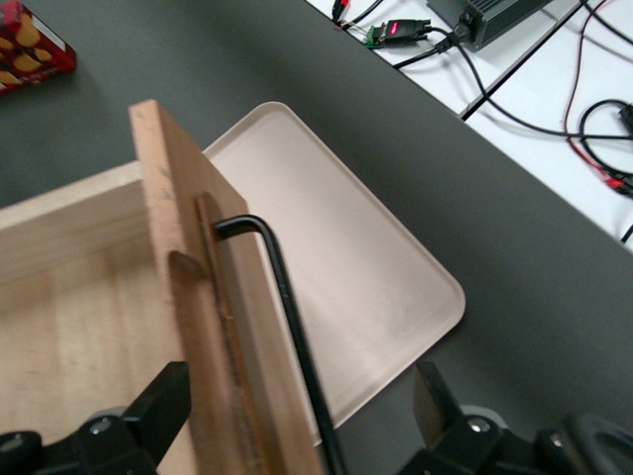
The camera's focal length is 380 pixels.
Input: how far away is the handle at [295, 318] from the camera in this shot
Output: About 19.3 cm.
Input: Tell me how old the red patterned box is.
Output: I can't tell the red box's age from a photo.
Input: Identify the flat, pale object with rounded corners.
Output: It is a beige tray.
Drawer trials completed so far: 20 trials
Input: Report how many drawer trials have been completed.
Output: 20 trials.
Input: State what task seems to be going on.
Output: Opening or closing a wooden drawer.
